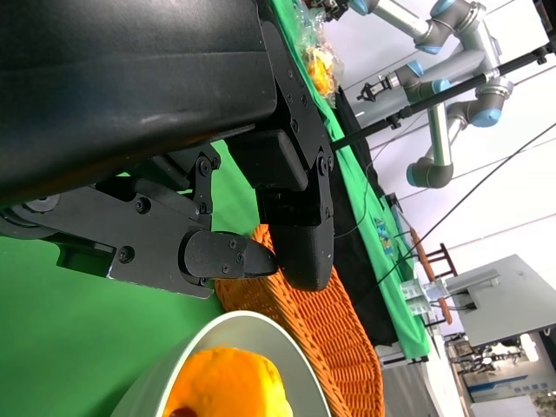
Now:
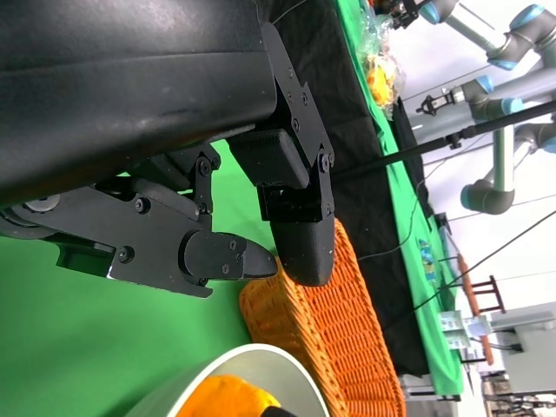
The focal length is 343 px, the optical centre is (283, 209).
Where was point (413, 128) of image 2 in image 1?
[356, 115]
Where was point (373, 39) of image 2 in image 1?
[309, 32]
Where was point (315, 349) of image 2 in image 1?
[294, 317]
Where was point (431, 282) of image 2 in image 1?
[389, 256]
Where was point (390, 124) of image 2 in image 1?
[334, 112]
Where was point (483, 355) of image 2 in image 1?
[443, 317]
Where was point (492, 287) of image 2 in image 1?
[443, 254]
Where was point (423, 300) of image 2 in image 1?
[384, 273]
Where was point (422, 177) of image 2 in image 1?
[370, 160]
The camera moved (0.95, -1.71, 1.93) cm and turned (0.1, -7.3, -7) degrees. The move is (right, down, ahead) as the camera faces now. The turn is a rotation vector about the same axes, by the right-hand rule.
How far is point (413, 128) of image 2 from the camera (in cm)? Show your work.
In image 1: (356, 115)
Lens distortion: small
With the camera's turn undone = (356, 115) rotated by (-0.1, 7.3, 7) degrees = (415, 125)
Disparity in y = 125 - 128 = -3 px, too small to triangulate
Estimated depth ≈ 151.5 cm
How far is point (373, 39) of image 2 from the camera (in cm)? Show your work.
In image 1: (309, 32)
Lens distortion: small
With the camera's turn undone = (309, 32) rotated by (-0.1, 7.3, 7) degrees = (375, 36)
Disparity in y = 36 - 39 = -3 px, too small to triangulate
Estimated depth ≈ 85.5 cm
